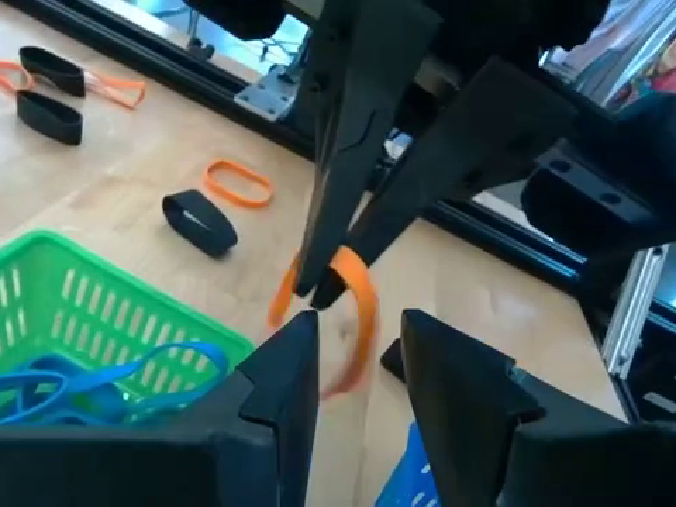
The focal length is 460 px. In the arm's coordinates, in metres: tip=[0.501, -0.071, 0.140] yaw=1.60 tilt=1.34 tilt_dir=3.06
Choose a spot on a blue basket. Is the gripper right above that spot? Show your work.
Blue basket: pixel (404, 486)
Where the gripper would land: below the picture
Gap right in the picture ≈ 0.066 m
Gap up in the picture ≈ 0.018 m
Picture right, in the arm's axes = (cos(yaw), sin(yaw)) = (cos(1.60), sin(1.60)) = (-0.029, 1.000)
Picture up, in the arm's axes = (-sin(yaw), cos(yaw)) = (-1.000, -0.029)
Move = gap right × picture right + gap up × picture up = 0.066 × (-0.029, 1.000) + 0.018 × (-1.000, -0.029) = (-0.020, 0.065) m
New position = tip + move = (0.501, -0.071) + (-0.020, 0.065) = (0.481, -0.006) m
Distance to move = √((-0.020)² + 0.065²) = 0.068 m
Lined up (within 0.02 m)? 0.068 ≥ 0.02, so no
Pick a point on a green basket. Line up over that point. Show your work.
Green basket: pixel (41, 302)
Where the gripper would land: below the picture
Gap right in the picture ≈ -0.100 m
Gap up in the picture ≈ 0.082 m
Picture right, in the arm's axes = (cos(yaw), sin(yaw)) = (cos(1.60), sin(1.60)) = (-0.029, 1.000)
Picture up, in the arm's axes = (-sin(yaw), cos(yaw)) = (-1.000, -0.029)
Move = gap right × picture right + gap up × picture up = -0.100 × (-0.029, 1.000) + 0.082 × (-1.000, -0.029) = (-0.079, -0.102) m
New position = tip + move = (0.501, -0.071) + (-0.079, -0.102) = (0.422, -0.173) m
Distance to move = √((-0.079)² + (-0.102)²) = 0.129 m
Lined up before moving (within 0.02 m)? 0.129 ≥ 0.02, so no
